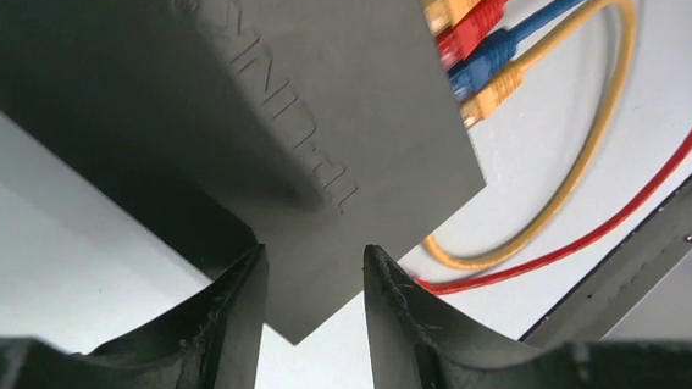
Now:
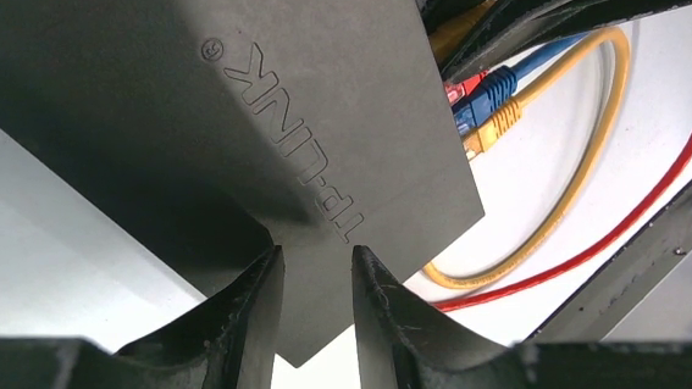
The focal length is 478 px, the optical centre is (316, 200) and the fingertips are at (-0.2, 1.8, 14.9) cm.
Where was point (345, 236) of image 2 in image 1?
[339, 206]
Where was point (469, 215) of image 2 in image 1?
[469, 185]
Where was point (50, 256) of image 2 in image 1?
[57, 241]
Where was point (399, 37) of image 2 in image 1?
out of view
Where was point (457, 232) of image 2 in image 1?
[457, 203]
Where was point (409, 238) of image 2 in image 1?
[406, 209]
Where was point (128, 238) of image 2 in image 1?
[134, 220]
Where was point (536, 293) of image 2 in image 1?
[542, 276]
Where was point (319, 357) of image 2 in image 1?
[319, 335]
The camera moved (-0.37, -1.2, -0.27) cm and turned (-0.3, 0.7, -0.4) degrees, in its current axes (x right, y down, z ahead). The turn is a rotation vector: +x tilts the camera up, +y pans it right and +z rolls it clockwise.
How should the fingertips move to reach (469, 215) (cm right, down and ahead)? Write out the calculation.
Same point in image 1: (469, 185)
Lens distortion: small
With the camera's turn undone = (469, 185) rotated by (0.3, -0.7, 0.4) degrees = (463, 184)
Shift in y = 184 - 215 = -31 px
Pixels from centre = 184 - 200 = -16 px
Depth = (focal length * move down - pixels from centre * move ahead) / shift = (478 * (-1.2) - (-16) * (-0.27)) / (-31) = (-573.6 - 4.32) / (-31) = -577.92 / (-31) = 18.6 cm
Right of the camera = (x - centre x) * depth / focal length = (469 - 316) * 18.6 / 478 = 6.0 cm
Down from the camera = (y - centre y) * depth / focal length = (215 - 200) * 18.6 / 478 = 0.6 cm
Offset = (right, down, depth) - fingertips = (6.0, 0.6, 18.6) - (-0.2, 1.8, 14.9) = (6.2, -1.2, 3.7) cm
Would closing now pinch that exact spot? no
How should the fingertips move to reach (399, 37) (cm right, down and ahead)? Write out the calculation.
Same point in image 1: out of view, so can't triangulate
Estimated depth ≈ 13.3 cm
Right of the camera = (x - centre x) * depth / focal length = (399 - 316) * 13.3 / 478 = 2.3 cm
Down from the camera = (y - centre y) * depth / focal length = (37 - 200) * 13.3 / 478 = -4.5 cm
Offset = (right, down, depth) - fingertips = (2.3, -4.5, 13.3) - (-0.2, 1.8, 14.9) = (2.5, -6.3, -1.6) cm
Would closing now pinch that exact spot? no
